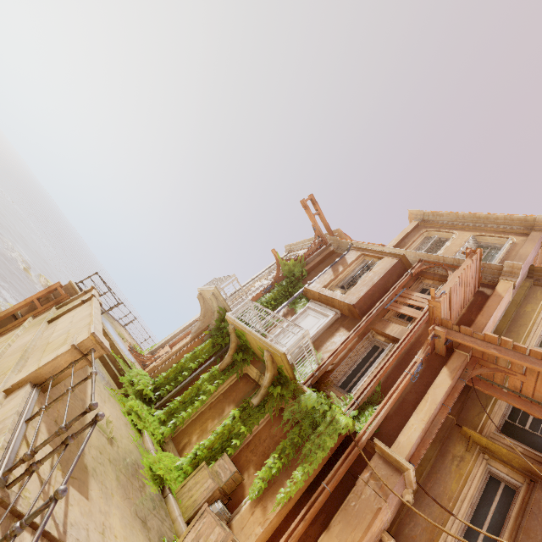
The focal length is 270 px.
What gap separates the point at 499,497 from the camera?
23.3 ft

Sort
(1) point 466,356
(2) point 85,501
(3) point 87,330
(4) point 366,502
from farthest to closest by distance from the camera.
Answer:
(1) point 466,356
(4) point 366,502
(3) point 87,330
(2) point 85,501

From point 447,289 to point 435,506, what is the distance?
5.98m

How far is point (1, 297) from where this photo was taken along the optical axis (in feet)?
99.2

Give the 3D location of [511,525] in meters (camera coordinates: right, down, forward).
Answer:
(5.70, 6.04, 6.43)

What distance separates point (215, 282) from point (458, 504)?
12.3 metres

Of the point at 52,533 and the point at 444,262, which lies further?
the point at 444,262

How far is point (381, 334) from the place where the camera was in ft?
33.7

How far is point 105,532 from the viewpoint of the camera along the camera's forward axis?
3.85 meters

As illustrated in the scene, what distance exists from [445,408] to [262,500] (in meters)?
5.35

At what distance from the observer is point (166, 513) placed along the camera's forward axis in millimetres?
6180

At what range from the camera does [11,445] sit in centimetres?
328

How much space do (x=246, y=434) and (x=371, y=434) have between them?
367cm

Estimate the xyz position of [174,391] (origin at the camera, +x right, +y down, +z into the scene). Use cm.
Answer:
(-374, 465, 1045)

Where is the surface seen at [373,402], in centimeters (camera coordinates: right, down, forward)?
(306, 392, 807)

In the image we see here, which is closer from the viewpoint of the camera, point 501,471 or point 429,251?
point 501,471

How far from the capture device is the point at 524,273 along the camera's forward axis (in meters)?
10.9

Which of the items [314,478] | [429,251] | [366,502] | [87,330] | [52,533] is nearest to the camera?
[52,533]

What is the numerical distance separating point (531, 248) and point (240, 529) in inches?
548

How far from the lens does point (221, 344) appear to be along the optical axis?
39.4ft

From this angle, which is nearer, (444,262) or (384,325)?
(384,325)

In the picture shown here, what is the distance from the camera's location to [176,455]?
8695 millimetres

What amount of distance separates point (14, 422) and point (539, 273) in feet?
56.6
